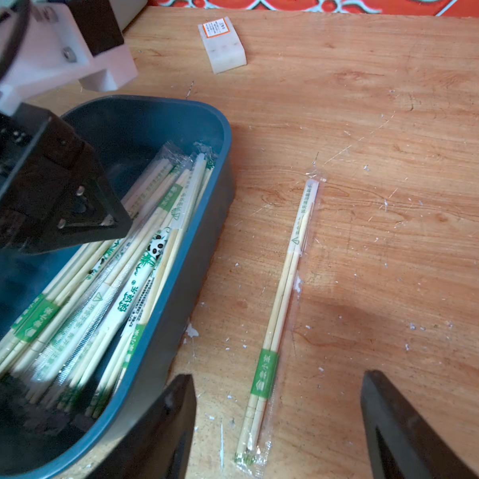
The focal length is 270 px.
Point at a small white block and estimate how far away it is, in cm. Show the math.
Position in the image: (220, 40)
Endpoints: (206, 50), (238, 39)
Span in the image = sqrt((238 - 206)^2 + (50 - 39)^2) = 34 px
Real span: about 4.7 cm
Depth = focal length * real span / span in the image = 270 * 4.7 / 34 = 37.3 cm
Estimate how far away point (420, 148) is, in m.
0.274
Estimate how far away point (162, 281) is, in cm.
21.5
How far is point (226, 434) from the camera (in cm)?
17.2
